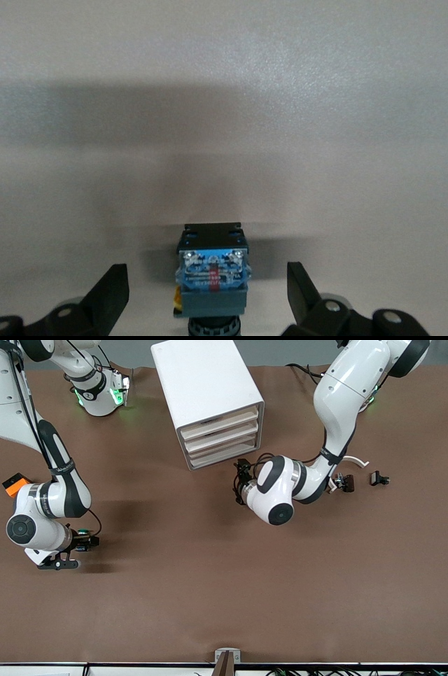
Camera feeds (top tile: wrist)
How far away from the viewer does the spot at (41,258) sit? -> 15.5cm
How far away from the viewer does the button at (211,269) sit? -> 12.9cm
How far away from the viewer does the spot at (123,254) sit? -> 15.6cm
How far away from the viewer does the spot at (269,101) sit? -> 13.8cm
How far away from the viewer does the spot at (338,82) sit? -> 13.7cm
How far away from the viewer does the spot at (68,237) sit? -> 15.2cm
